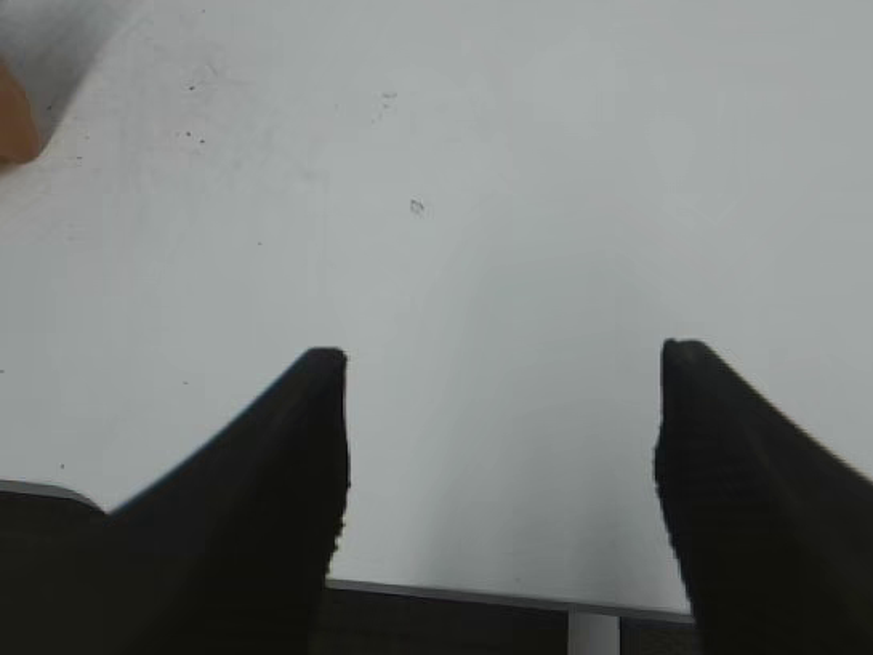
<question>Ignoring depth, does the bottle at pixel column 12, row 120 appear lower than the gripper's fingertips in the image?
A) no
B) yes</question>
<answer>A</answer>
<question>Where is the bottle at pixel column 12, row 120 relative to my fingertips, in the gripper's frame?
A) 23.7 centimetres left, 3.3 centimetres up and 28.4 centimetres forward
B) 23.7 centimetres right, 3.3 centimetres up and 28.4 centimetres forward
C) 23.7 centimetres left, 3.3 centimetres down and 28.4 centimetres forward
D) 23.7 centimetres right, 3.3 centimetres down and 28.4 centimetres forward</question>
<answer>C</answer>
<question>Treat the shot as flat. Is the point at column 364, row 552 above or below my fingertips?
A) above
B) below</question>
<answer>B</answer>
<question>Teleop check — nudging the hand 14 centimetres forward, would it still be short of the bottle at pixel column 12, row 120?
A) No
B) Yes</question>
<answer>B</answer>
